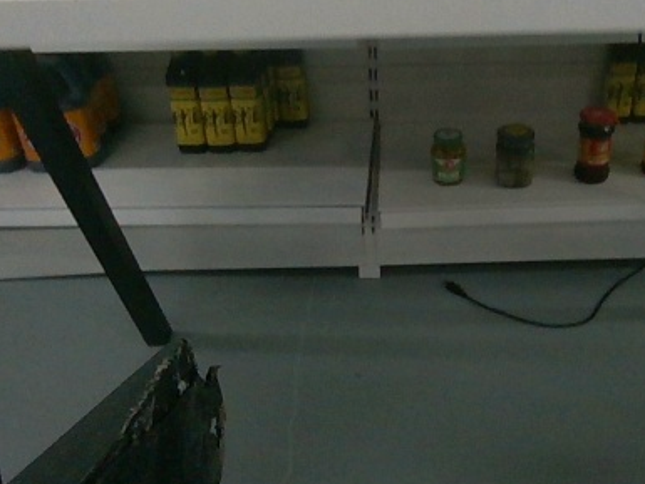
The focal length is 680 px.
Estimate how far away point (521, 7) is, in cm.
32.1
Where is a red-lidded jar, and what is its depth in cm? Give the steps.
Pixel: (595, 119)
Edges: (588, 183), (600, 107)
Size in pixels = sqrt((600 - 588)^2 + (183 - 107)^2) = 77 px
Real size ≈ 14.6 cm
Depth = focal length * real size / size in pixels = 680 * 14.6 / 77 = 128.9 cm
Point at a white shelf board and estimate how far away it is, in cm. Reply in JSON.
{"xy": [309, 180], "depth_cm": 129.3}
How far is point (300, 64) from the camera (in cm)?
143.5
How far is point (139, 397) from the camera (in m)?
0.08
